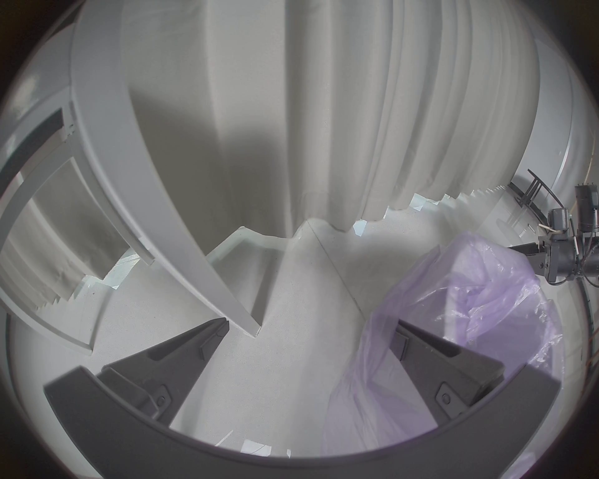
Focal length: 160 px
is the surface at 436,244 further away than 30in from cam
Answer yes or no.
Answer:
No.
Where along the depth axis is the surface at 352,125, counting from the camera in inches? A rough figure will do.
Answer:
10
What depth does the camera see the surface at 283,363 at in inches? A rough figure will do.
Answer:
10
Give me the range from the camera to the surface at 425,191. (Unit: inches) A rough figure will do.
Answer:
21
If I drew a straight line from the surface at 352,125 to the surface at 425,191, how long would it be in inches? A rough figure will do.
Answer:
20
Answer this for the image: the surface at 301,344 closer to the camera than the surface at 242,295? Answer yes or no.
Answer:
Yes.
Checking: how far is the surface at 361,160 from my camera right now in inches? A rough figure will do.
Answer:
11
